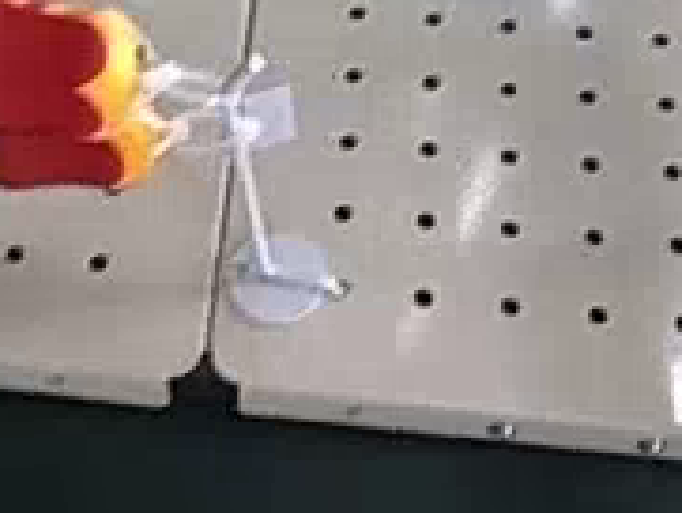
How far does the camera sit from the hook seen at (235, 115)? Round it. Write numbers in words. eight inches
What is the distance between the hook seen at (235, 115) and pixel (506, 397), measured point to point? Round it. Write numbers in words. five inches
Looking at this photo, what's the depth of pixel (84, 322)? Round it. Write numbers in words. ten inches
